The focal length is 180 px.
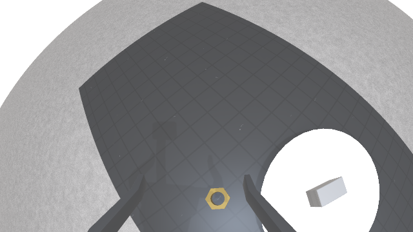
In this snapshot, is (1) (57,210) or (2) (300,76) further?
(1) (57,210)

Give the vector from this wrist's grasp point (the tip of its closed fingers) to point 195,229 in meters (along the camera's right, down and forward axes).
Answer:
(-0.006, 0.121, 0.092)

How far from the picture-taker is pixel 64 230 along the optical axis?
0.844 m

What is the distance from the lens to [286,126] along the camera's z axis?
0.285m

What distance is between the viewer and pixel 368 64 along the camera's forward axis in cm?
104.8

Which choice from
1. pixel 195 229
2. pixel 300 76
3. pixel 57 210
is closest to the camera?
pixel 195 229

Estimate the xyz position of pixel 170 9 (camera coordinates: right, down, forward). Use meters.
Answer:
(-0.424, -1.287, 1.820)

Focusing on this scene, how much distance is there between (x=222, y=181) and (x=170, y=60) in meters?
0.300

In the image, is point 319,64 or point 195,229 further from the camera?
point 319,64

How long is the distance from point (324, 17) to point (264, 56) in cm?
178.4

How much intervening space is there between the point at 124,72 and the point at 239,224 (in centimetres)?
43.5

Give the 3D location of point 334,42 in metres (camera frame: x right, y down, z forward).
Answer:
(1.166, -0.667, 1.204)

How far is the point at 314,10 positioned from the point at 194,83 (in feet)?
6.527

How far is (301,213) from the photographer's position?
21.4 centimetres

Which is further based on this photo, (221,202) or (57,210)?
(57,210)

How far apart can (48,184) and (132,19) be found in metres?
2.106

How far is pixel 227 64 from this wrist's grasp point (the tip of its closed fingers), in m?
0.288

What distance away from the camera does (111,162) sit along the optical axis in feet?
1.019

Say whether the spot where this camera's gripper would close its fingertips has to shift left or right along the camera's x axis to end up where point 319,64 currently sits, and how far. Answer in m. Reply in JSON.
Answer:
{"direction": "right", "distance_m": 0.270}

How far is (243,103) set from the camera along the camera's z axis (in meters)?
0.321

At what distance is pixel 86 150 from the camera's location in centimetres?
112.9

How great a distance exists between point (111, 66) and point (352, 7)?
110.40 inches

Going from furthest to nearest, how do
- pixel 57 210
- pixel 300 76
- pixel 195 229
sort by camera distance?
pixel 57 210
pixel 300 76
pixel 195 229

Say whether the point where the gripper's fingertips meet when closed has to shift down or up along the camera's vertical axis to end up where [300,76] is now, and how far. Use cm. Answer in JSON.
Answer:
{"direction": "up", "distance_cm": 14.0}

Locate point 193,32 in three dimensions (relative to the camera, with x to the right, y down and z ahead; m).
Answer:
(-0.035, -0.230, 0.445)

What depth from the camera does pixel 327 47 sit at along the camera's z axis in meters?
1.187

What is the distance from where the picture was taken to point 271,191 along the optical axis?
0.230 metres
